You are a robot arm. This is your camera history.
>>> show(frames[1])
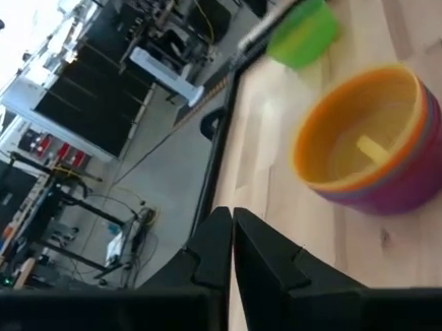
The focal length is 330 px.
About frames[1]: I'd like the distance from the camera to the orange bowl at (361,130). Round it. about 0.3 meters
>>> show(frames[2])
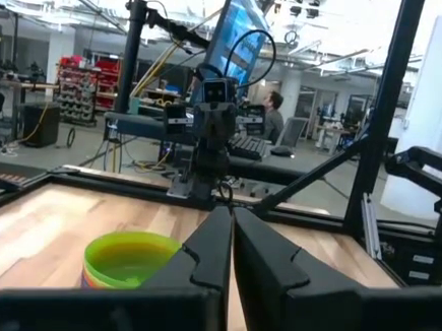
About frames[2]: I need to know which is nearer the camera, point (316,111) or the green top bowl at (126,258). the green top bowl at (126,258)
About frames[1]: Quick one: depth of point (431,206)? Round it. about 0.3 meters
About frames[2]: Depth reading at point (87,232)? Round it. about 0.5 meters
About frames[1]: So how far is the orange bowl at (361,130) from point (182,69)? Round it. about 4.2 meters
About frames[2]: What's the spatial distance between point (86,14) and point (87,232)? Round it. about 5.0 meters
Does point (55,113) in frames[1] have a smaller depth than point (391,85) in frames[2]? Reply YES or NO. NO
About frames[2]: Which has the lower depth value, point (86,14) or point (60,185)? point (60,185)
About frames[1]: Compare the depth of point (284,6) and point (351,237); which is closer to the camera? point (351,237)
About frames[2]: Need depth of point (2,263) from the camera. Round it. about 0.4 meters
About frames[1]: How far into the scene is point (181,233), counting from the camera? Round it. about 2.9 meters
